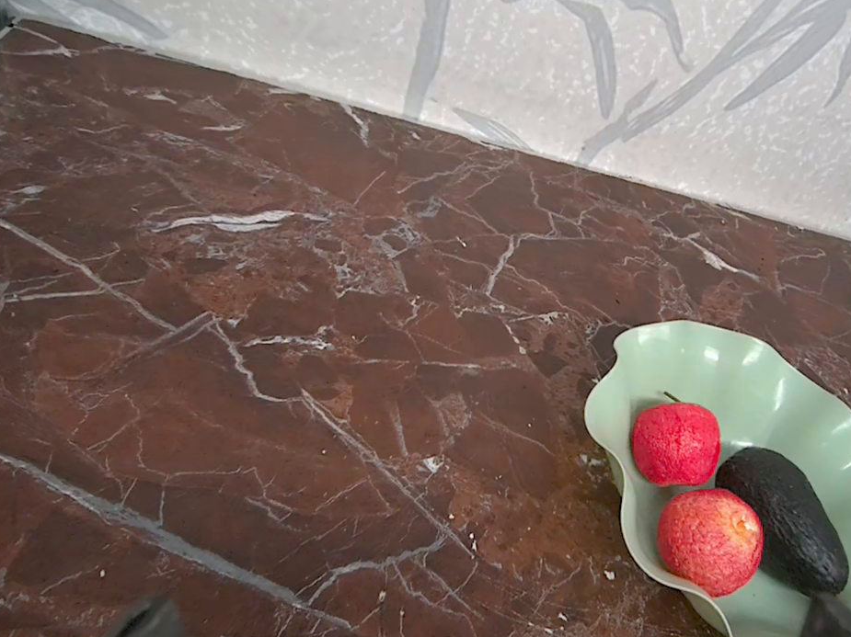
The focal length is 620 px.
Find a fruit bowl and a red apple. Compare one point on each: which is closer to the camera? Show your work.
Fruit bowl: at (699, 362), depth ≈ 46.1 cm
Red apple: at (711, 530), depth ≈ 35.7 cm
Compare the depths: 35.7 < 46.1
Answer: red apple
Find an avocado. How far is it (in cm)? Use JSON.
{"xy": [803, 550], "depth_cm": 37.5}
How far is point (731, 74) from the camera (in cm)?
66.6
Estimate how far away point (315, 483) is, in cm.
35.1
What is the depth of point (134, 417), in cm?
34.2
